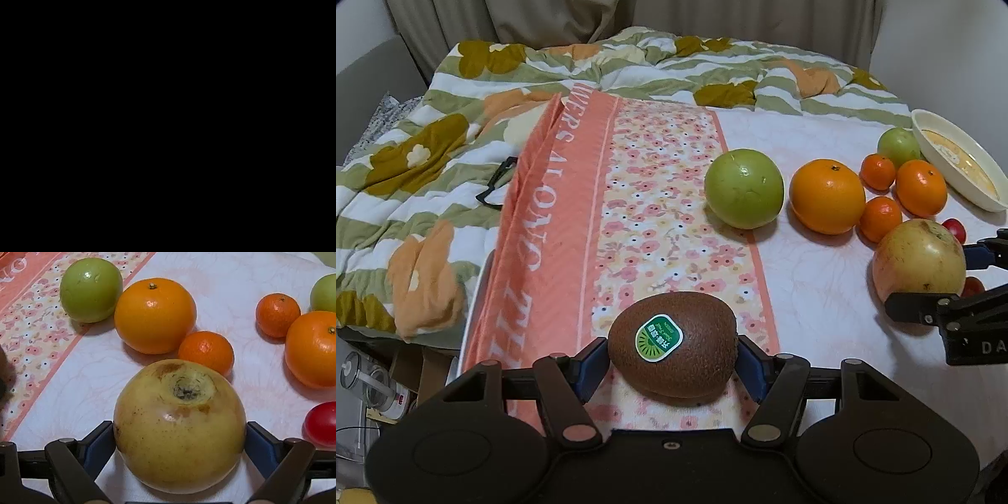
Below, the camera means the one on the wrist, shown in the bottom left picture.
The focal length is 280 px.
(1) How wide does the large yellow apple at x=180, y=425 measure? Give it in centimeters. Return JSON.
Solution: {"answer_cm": 5.9}
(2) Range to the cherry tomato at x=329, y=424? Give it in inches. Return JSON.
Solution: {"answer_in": 6.0}
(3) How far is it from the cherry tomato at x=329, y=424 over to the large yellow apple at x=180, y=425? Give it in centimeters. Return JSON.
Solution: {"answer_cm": 10.3}
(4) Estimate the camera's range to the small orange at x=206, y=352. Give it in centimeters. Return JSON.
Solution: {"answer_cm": 17.5}
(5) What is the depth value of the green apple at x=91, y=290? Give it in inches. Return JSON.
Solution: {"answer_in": 8.1}
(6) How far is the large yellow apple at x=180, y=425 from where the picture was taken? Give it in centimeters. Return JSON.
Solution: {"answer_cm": 10.8}
